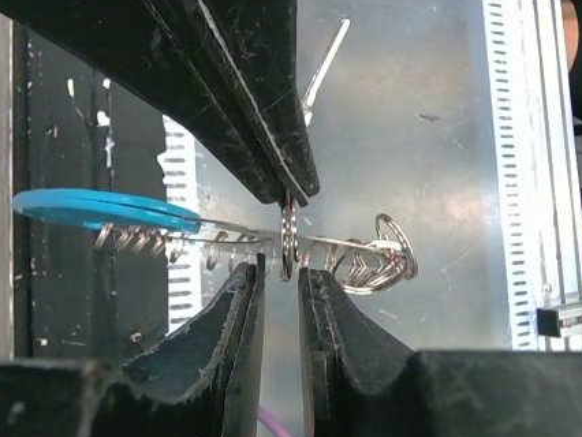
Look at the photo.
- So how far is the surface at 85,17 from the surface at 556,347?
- about 64.6 cm
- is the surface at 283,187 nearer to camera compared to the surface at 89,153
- yes
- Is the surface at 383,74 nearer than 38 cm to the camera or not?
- no
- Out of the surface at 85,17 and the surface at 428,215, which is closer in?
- the surface at 85,17
